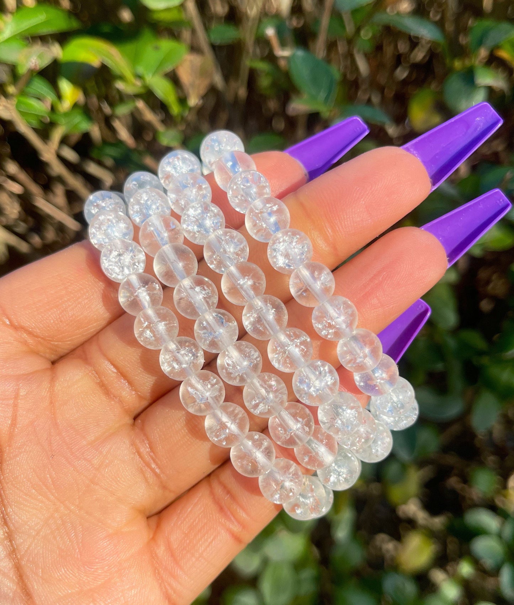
please estimate depth for the crackle quartz bead at pixel (292, 425)
Approximately 134 millimetres
Does the gap between the lens and the round clear bead at pixel (341, 416) exceed 230 millimetres? (yes/no)
No
Range to the stack of bracelets?
Approximately 134 millimetres
